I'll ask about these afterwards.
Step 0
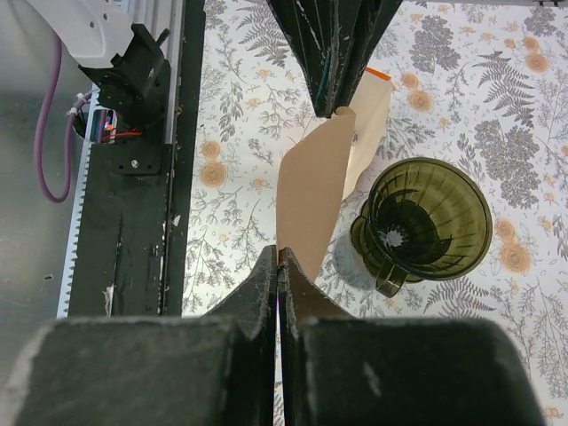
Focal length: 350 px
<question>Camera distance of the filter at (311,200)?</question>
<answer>0.174 meters.</answer>
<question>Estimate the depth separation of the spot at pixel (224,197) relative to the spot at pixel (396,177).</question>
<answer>0.192 meters.</answer>
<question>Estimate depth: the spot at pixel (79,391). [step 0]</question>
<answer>0.030 meters.</answer>
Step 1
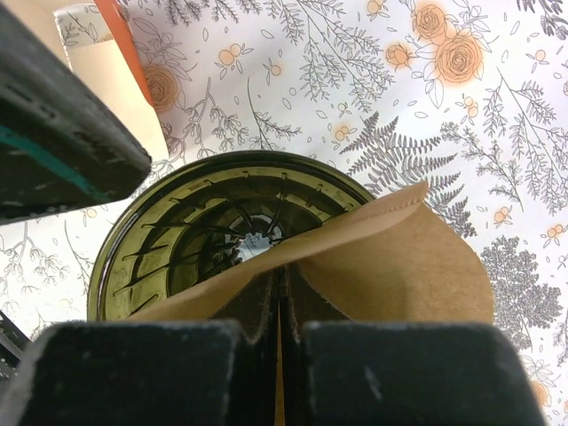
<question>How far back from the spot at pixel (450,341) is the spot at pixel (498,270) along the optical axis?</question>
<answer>0.315 meters.</answer>
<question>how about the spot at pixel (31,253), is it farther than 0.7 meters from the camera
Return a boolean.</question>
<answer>False</answer>
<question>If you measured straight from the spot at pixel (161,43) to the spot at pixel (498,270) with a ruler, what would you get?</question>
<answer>0.378 meters.</answer>
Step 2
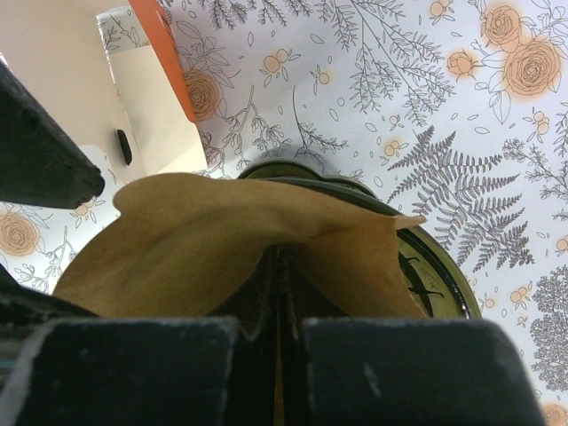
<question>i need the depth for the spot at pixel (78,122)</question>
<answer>0.211 meters.</answer>
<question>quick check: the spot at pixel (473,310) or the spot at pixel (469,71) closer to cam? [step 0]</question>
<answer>The spot at pixel (473,310).</answer>
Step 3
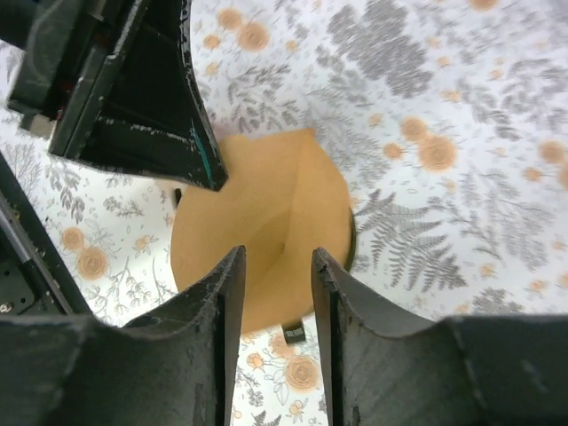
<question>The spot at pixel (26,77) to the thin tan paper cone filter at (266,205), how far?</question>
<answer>0.125 meters.</answer>
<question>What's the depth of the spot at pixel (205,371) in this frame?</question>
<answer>0.075 meters.</answer>
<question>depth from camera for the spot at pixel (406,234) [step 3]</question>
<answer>0.423 meters.</answer>
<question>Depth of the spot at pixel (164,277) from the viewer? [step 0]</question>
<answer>0.461 meters.</answer>
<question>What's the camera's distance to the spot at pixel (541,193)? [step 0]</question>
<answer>0.529 meters.</answer>
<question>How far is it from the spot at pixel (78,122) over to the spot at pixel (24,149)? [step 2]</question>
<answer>0.161 meters.</answer>
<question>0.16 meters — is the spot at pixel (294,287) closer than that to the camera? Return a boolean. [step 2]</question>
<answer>True</answer>
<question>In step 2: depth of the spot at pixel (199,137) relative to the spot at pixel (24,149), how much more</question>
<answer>0.210 meters.</answer>
